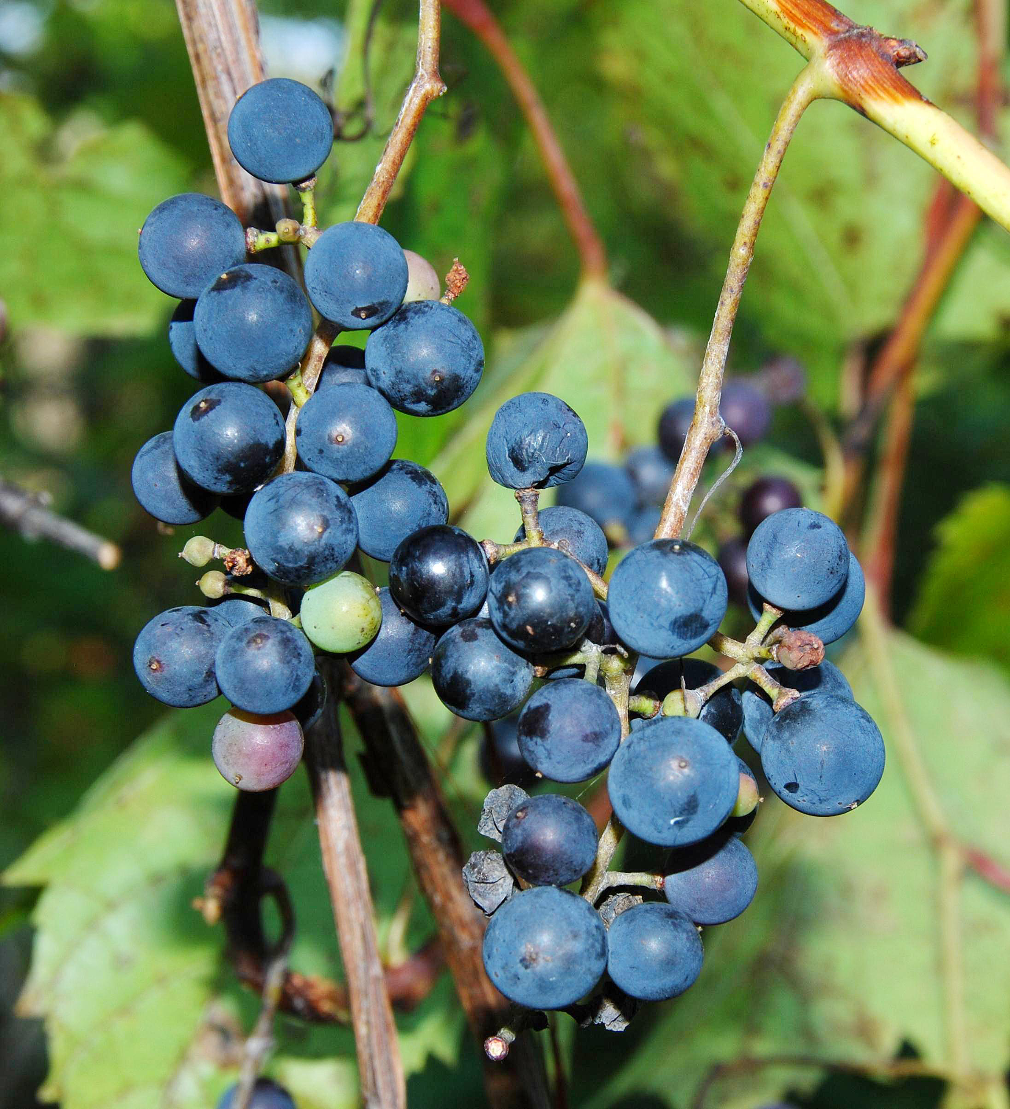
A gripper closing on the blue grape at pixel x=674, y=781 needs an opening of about 1.1 cm.
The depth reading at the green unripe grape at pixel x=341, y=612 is 14.4 cm.
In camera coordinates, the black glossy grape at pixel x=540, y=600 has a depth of 13.9 cm.
